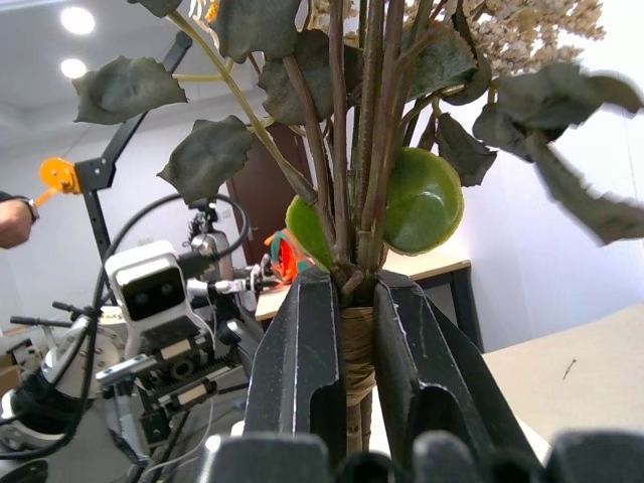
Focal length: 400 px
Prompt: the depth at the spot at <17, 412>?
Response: About 32 centimetres from the camera.

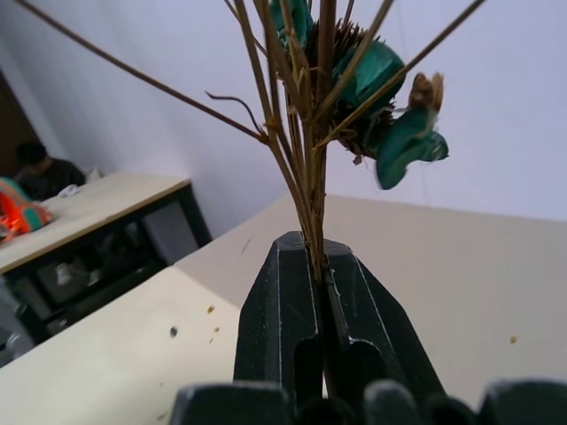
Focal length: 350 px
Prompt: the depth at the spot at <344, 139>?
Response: About 8 centimetres from the camera.

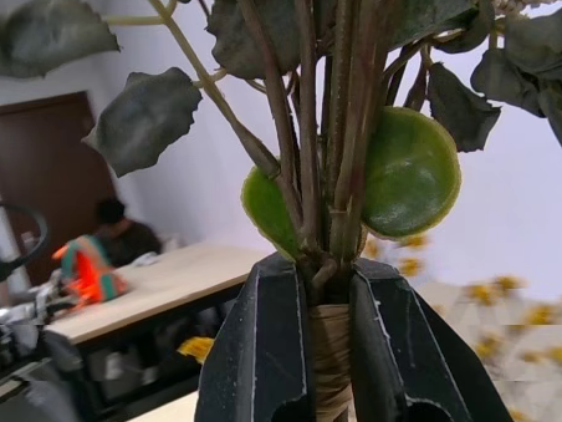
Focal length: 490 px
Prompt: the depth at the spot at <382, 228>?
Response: About 9 centimetres from the camera.

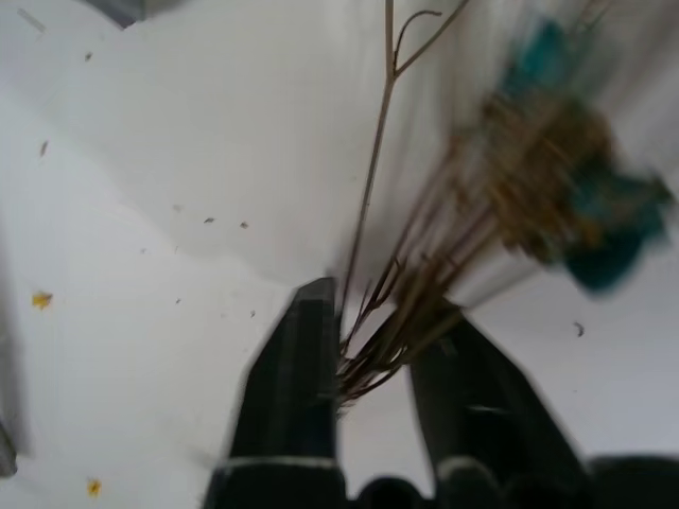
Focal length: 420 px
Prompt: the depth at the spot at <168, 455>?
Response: About 16 centimetres from the camera.

